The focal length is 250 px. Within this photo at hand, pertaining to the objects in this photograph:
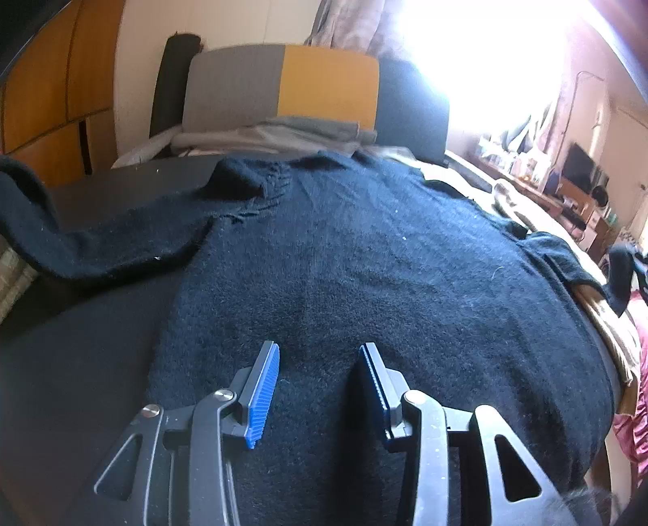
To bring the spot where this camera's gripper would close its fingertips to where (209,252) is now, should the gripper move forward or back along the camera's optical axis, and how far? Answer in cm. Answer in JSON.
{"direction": "forward", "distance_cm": 3.1}

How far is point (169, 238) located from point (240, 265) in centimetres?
8.3

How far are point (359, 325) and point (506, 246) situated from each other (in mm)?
263

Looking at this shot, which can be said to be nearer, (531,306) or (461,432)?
(461,432)

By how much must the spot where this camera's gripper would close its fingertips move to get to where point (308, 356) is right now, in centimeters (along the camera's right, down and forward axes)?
(-0.5, 0.3, -0.9)

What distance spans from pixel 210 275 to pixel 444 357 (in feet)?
0.497

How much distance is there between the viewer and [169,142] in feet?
2.141

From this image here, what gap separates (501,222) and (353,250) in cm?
30.3

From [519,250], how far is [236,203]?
35.7 centimetres

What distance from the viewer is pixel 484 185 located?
2.458 ft

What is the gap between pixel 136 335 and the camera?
11.9 cm

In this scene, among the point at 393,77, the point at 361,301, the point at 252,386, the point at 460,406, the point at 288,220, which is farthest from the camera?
the point at 393,77

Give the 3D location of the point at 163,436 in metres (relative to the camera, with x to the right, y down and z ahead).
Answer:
(-0.049, 0.049, 0.055)

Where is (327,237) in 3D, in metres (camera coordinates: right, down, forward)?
(0.006, -0.035, 0.201)

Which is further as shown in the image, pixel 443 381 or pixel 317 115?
pixel 317 115

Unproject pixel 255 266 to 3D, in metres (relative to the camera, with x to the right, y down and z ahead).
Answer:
(-0.043, -0.010, 0.163)

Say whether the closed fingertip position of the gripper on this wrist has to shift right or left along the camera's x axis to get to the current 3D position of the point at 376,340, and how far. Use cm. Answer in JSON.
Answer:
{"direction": "right", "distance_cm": 3.1}

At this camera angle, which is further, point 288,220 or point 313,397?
point 288,220

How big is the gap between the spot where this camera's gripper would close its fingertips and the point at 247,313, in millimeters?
43

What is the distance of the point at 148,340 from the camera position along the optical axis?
4.65 inches

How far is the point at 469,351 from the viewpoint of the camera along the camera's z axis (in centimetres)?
13.1

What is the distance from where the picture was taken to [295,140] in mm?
683

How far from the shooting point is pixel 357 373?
11.7cm

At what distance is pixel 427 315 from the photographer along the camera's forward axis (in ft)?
0.489

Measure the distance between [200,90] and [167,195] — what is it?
0.814 m

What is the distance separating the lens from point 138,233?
0.187 metres

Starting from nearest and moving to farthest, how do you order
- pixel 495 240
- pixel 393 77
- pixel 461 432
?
pixel 461 432, pixel 495 240, pixel 393 77
